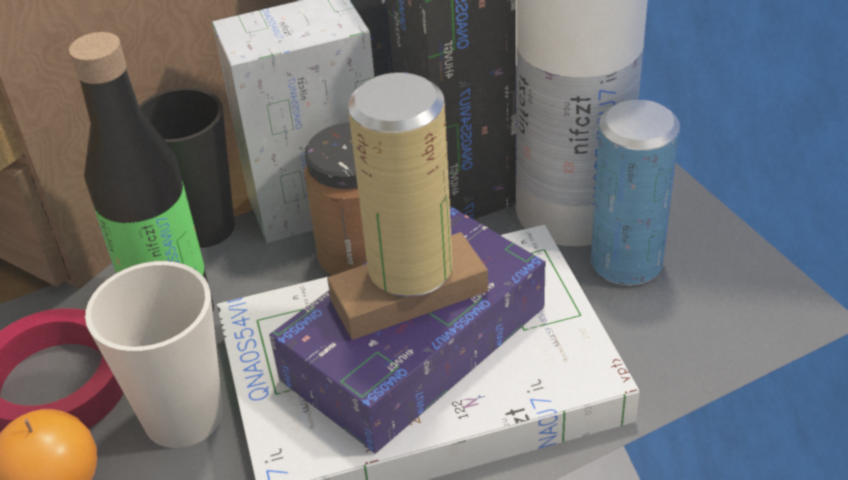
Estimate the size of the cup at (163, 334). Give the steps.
Actual size: about 12.1 cm
Edges: (127, 269), (215, 428)
Size in the image = sqrt((215 - 127)^2 + (428 - 269)^2) = 182 px
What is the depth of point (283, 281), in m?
0.851
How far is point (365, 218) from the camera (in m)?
0.664
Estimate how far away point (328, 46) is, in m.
0.788
